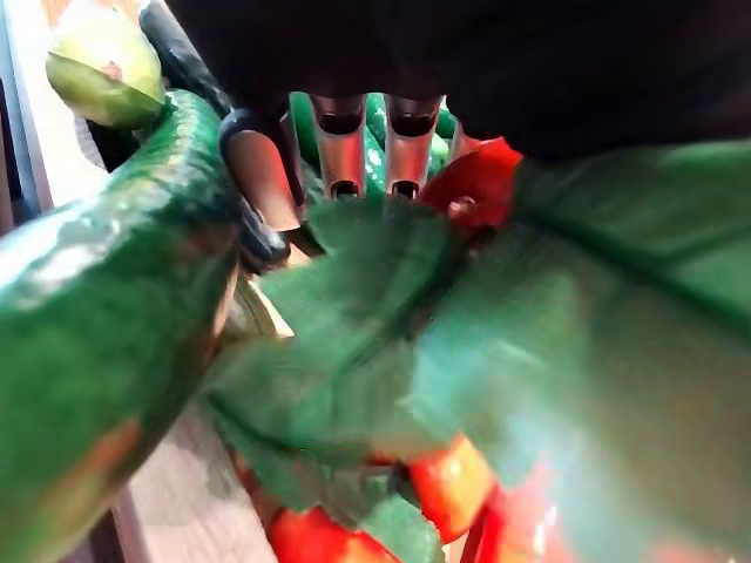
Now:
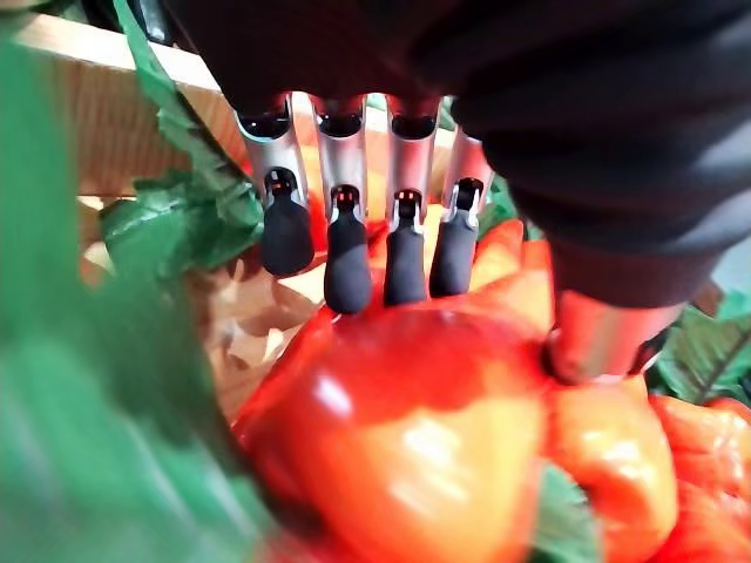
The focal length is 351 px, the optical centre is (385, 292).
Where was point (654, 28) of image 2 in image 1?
on the gripper
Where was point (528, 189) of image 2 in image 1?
on the gripper
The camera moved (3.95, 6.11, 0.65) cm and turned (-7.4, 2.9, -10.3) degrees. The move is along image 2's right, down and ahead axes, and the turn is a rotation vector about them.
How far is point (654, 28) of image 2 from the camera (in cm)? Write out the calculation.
In image 1: it moves with the camera, so can't triangulate
Depth ≈ 3.6 cm
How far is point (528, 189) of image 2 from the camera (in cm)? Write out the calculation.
In image 1: it moves with the camera, so can't triangulate
Depth ≈ 5.4 cm
